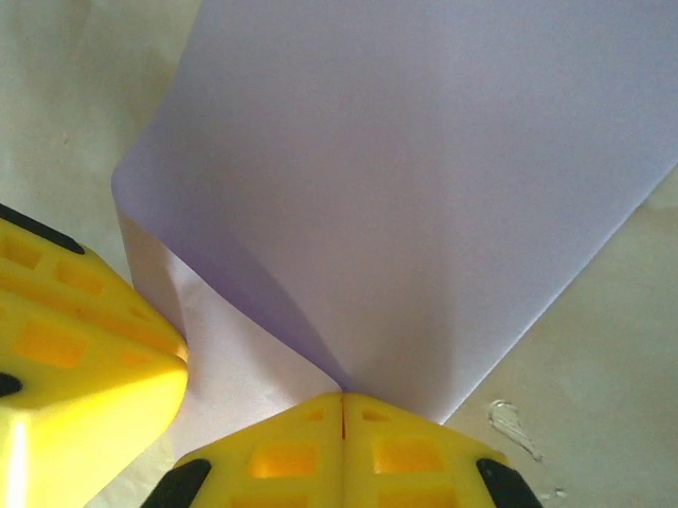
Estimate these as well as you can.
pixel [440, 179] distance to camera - 0.08 metres.
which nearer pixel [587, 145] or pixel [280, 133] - Pixel [587, 145].
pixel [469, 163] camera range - 0.08 metres.
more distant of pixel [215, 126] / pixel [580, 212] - Pixel [215, 126].
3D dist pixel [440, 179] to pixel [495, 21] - 0.03 metres.
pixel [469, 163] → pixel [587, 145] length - 0.02 metres.
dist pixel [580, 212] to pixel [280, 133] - 0.06 metres.
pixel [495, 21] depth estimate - 0.07 metres.
